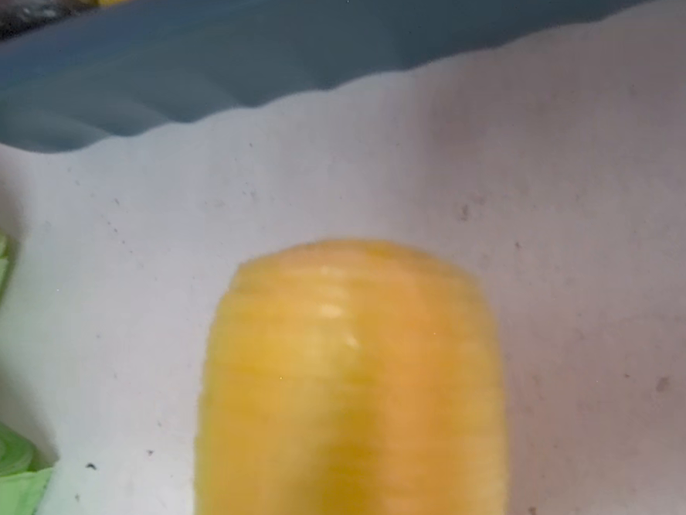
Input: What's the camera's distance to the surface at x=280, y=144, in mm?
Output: 168 millimeters.
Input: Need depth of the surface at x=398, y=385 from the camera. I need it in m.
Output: 0.064 meters.
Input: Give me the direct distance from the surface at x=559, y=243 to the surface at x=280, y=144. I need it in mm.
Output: 86 millimeters.
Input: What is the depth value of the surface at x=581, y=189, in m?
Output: 0.138 meters.
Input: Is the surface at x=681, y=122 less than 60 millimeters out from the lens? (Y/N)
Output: N.
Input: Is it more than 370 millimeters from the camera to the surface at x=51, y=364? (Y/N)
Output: N.
